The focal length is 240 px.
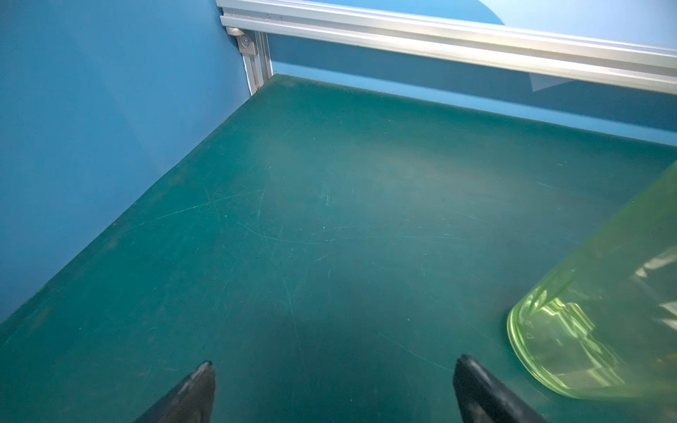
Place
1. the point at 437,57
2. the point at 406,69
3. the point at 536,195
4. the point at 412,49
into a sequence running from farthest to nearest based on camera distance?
the point at 406,69
the point at 437,57
the point at 412,49
the point at 536,195

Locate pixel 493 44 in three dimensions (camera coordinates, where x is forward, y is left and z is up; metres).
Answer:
(0.269, -0.181, 0.193)

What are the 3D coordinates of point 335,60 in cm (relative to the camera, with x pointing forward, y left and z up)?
(34.6, -0.1, 22.6)

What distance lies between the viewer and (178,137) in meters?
0.275

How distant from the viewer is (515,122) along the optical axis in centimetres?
32.7

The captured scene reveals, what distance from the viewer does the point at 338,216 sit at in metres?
0.218

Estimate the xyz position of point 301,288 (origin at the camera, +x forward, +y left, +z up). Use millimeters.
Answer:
(177, 25, -44)

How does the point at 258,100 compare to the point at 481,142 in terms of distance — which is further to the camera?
the point at 258,100

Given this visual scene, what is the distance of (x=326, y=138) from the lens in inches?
11.29

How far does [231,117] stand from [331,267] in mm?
241

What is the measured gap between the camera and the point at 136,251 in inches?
7.52

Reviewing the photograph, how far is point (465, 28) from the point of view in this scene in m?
0.261

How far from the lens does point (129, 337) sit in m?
0.154

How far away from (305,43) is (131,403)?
0.403 metres

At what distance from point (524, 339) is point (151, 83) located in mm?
375

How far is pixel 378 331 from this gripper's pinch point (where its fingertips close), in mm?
75

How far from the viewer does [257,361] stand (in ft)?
0.487

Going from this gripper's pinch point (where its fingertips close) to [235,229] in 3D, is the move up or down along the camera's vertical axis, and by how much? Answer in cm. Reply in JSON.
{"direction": "up", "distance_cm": 4.7}

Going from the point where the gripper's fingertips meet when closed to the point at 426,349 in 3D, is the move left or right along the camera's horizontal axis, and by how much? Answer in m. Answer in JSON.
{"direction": "right", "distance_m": 0.060}

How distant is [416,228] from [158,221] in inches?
9.05

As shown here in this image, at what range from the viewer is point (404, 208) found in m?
0.227

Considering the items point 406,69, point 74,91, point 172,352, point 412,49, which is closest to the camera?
point 172,352

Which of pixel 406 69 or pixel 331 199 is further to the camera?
pixel 406 69

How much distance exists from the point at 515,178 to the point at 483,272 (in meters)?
0.133

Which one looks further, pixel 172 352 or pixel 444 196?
pixel 444 196

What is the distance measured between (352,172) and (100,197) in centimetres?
23.5

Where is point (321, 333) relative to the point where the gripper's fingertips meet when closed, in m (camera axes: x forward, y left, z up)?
(0.064, 0.009, -0.018)
